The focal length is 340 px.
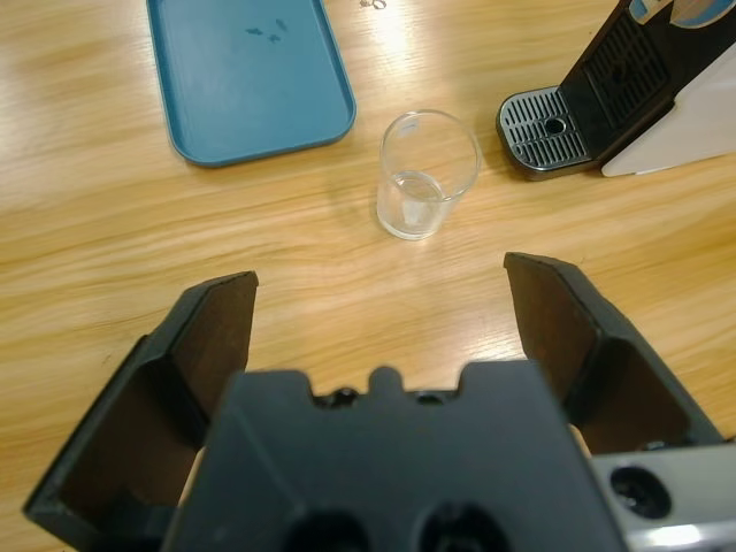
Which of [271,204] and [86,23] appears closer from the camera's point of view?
[271,204]

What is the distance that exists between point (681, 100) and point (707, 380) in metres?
0.246

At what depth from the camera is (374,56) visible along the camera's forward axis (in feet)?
1.149

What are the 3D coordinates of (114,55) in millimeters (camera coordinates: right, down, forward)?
(-257, -238, 327)

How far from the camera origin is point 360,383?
0.936ft

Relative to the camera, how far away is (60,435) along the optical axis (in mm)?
258

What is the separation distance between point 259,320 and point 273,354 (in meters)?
0.032

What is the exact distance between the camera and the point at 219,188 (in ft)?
1.012

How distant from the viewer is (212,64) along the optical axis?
0.330 m

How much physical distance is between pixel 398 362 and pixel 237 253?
0.554ft

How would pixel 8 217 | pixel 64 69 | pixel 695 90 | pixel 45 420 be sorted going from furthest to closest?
pixel 64 69 > pixel 8 217 > pixel 45 420 > pixel 695 90

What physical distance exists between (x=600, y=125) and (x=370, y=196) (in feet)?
0.693

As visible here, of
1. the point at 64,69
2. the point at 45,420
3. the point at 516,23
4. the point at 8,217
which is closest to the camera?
the point at 45,420

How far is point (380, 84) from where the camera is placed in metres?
0.344

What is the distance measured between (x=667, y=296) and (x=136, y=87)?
545mm

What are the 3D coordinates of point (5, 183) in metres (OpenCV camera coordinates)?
(-0.332, -0.103, 0.293)

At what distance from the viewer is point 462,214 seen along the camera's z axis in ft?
1.059

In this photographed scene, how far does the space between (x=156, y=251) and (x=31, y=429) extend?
0.167m

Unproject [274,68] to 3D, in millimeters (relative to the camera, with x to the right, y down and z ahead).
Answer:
(-100, -226, 334)

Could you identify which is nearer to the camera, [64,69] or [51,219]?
[51,219]

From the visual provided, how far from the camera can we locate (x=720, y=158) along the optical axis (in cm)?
36.1

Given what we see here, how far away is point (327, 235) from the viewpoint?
308mm

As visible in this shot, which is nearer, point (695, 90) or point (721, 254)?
point (695, 90)
